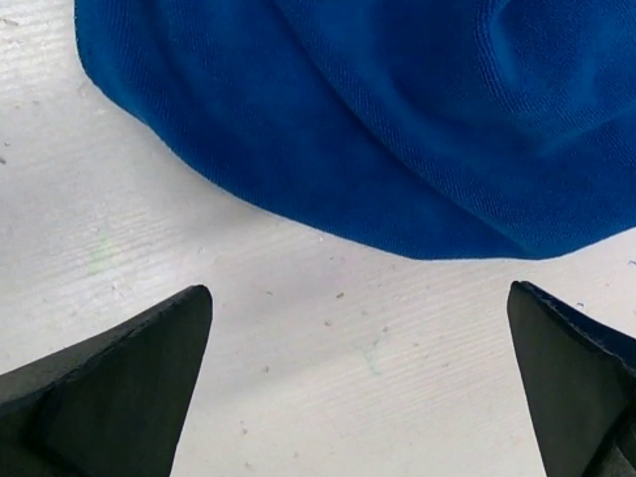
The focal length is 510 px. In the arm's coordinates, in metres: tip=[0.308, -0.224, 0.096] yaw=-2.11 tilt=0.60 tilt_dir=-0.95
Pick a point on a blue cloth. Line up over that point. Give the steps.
Blue cloth: pixel (419, 71)
Going straight down, the gripper lands at: (321, 214)
Error right in the image ~ 0.037 m
Error up in the image ~ 0.059 m
Image right, in the arm's axes = (cos(yaw), sin(yaw)) = (cos(-2.11), sin(-2.11)) = (-0.513, -0.858)
Image up, in the arm's axes = (-sin(yaw), cos(yaw)) = (0.858, -0.513)
Move = error right * image right + error up * image up = 0.037 * (-0.513, -0.858) + 0.059 * (0.858, -0.513) = (0.032, -0.062) m
Goal = tip + move = (0.308, -0.224) + (0.032, -0.062) = (0.340, -0.286) m
Length of the move = sqrt(0.032**2 + (-0.062)**2) = 0.070 m
Lined up before the move (within 0.02 m)? 0.070 >= 0.02, so no
